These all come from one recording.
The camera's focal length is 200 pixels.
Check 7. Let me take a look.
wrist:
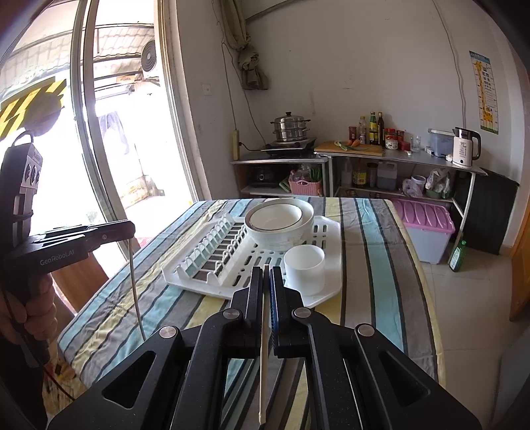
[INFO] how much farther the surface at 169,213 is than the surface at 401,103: 1.53 m.
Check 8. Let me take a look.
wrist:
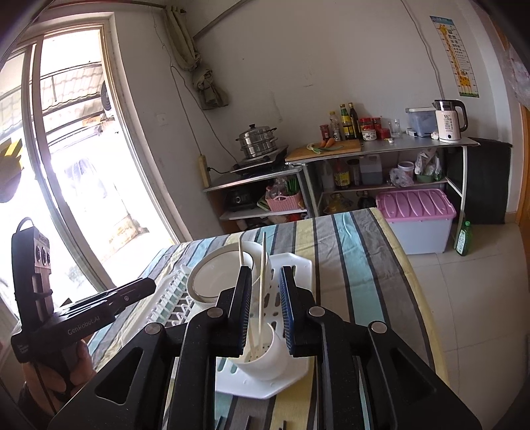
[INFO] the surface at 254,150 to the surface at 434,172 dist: 1.27 m.
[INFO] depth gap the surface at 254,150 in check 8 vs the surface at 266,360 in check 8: 1.11 m.
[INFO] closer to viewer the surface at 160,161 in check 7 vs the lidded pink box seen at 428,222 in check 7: The lidded pink box seen at 428,222 in check 7.
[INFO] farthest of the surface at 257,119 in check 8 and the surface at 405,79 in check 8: The surface at 257,119 in check 8.
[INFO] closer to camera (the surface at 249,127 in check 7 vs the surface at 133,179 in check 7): The surface at 249,127 in check 7.
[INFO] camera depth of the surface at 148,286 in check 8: 0.18 m.
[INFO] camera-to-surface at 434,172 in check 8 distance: 1.00 m.
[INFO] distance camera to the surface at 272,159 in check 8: 1.17 m.
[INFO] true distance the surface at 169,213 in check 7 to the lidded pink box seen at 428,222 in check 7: 2.85 m.
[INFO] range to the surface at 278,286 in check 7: 0.10 m.
